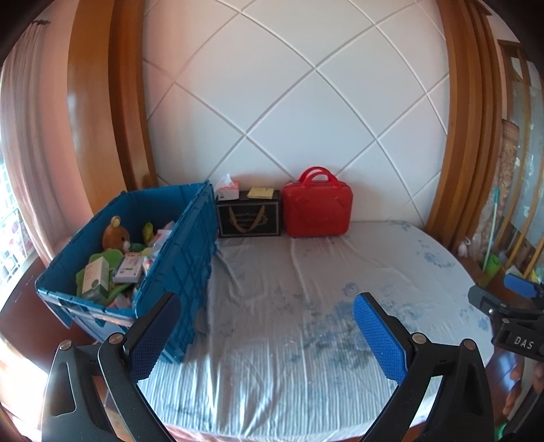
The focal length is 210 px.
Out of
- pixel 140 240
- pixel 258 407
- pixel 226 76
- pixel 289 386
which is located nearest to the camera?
pixel 258 407

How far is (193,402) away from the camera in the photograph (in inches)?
14.32

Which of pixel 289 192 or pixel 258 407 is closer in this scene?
pixel 258 407

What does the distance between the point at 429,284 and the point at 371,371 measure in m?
0.462

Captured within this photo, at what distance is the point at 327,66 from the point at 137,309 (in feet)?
3.283

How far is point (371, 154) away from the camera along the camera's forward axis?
0.859m

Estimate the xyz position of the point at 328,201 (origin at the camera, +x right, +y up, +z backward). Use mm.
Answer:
(245, 124, -814)

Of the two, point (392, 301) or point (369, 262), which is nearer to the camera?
point (392, 301)

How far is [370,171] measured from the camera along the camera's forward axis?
2.973ft

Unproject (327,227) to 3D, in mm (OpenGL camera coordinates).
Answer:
(258, 19, -878)

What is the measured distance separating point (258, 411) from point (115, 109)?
114.4 centimetres

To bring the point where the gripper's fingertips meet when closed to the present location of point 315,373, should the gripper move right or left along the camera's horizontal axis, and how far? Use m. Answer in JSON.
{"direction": "right", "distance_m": 0.121}

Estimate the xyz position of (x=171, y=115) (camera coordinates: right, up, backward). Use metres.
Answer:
(-0.423, 0.513, -0.749)

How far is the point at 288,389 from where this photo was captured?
15.93 inches

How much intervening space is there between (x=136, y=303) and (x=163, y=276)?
8.8 cm

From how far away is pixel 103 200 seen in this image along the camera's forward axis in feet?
2.586

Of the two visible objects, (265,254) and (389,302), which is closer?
(389,302)

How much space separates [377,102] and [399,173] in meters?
0.388

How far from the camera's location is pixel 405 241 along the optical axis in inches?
34.29

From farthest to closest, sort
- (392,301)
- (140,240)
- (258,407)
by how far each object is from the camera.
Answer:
(140,240), (392,301), (258,407)

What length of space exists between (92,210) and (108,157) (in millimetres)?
338

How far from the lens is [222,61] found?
0.631m

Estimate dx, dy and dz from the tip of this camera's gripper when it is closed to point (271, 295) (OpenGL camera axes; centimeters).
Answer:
(1.0, -17.6, -53.9)

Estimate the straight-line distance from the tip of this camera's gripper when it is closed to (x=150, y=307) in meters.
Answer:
0.271

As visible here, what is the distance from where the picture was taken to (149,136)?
2.587 ft

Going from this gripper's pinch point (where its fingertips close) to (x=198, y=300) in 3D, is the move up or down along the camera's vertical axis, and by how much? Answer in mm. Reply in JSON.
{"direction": "down", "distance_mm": 146}

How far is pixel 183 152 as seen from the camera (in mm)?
849
